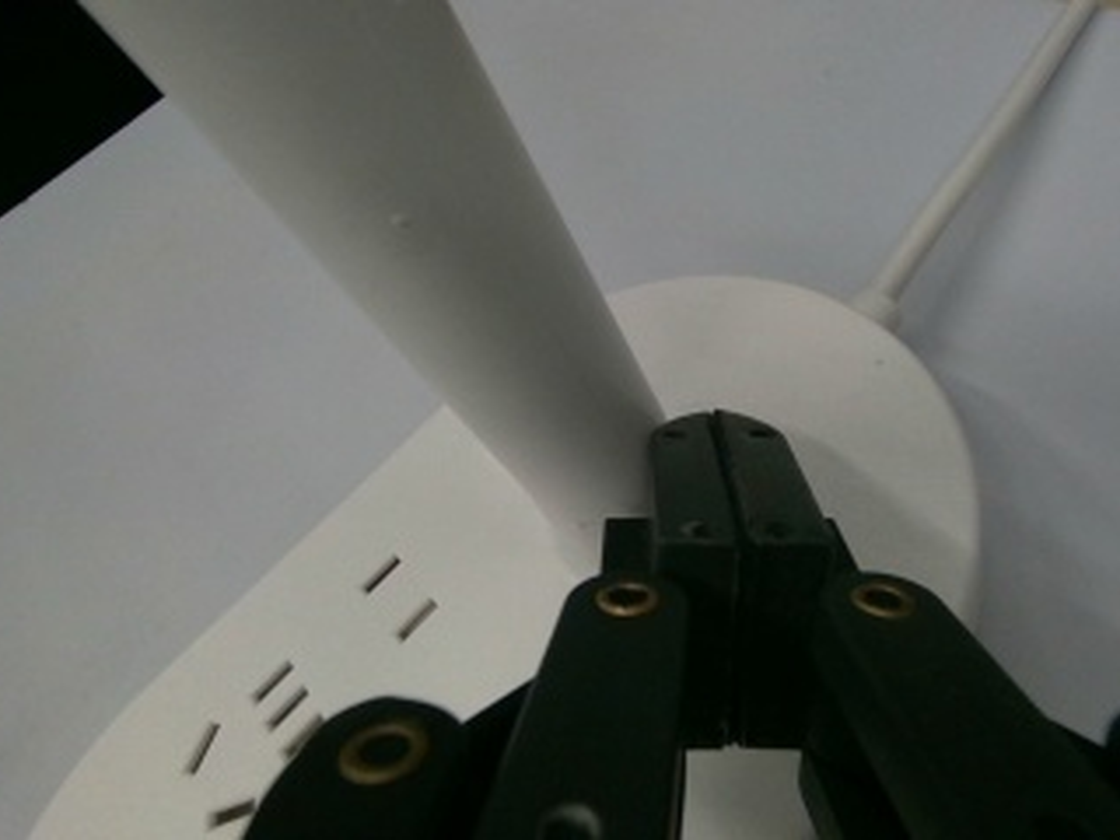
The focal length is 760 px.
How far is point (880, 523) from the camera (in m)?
0.11
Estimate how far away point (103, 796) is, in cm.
12.5
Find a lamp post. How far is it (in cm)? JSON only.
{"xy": [421, 229], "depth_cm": 6.5}
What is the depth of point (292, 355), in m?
0.23
